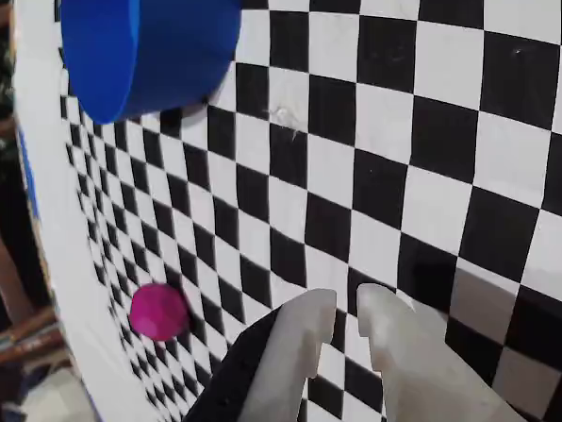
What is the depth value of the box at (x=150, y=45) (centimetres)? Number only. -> 15.7
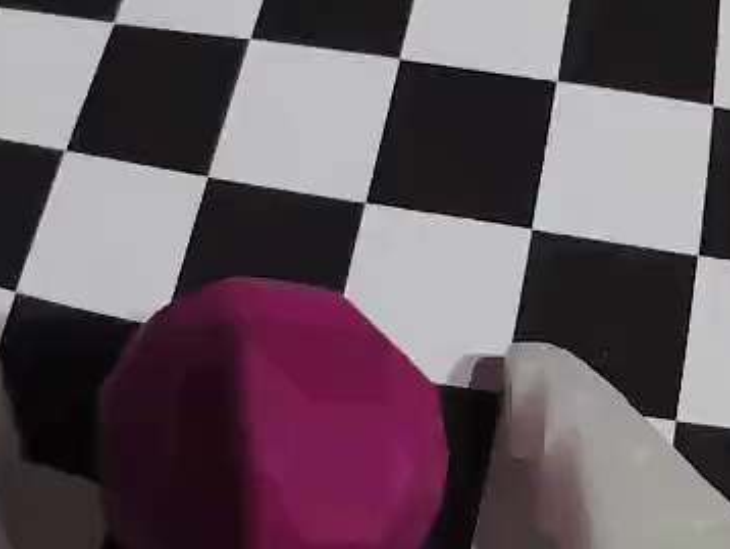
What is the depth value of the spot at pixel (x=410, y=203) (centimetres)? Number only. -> 13.3
